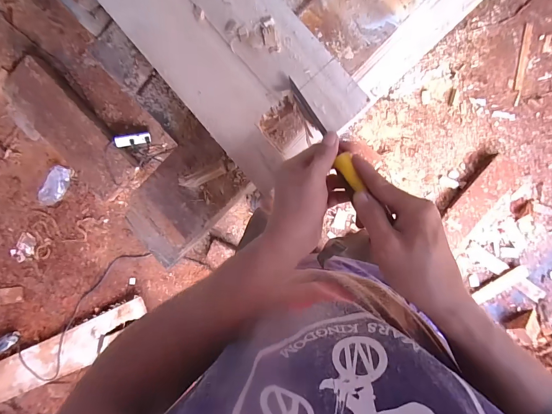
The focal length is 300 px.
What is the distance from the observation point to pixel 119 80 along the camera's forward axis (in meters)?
0.51

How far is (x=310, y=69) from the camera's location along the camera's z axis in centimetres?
35.9

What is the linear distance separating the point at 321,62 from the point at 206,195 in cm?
25.0

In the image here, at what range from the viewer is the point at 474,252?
118.0 centimetres

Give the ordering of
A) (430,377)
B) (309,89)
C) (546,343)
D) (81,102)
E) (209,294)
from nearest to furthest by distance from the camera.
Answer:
(430,377) → (209,294) → (309,89) → (546,343) → (81,102)

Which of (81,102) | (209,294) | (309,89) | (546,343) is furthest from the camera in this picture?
(81,102)

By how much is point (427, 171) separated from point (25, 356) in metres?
1.98

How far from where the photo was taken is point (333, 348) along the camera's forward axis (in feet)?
0.83

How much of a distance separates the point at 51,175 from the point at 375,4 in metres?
1.54

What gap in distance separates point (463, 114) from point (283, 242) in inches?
47.80

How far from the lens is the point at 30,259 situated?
1.49 meters

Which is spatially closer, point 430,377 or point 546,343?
point 430,377

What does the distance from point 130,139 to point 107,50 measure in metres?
0.88

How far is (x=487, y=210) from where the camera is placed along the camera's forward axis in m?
1.13

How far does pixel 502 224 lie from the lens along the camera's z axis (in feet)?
3.82

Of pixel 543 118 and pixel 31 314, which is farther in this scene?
pixel 31 314

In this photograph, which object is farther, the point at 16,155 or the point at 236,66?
the point at 16,155

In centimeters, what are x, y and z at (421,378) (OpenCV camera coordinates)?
(10.8, 12.7, 21.9)

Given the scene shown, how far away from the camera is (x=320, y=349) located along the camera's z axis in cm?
25.4

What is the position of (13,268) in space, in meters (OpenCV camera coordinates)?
(-1.284, 0.298, 1.457)

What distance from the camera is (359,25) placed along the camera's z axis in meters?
0.42

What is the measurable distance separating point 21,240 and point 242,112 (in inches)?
66.26

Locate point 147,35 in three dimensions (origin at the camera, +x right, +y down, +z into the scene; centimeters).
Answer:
(-16.7, -22.4, 38.4)
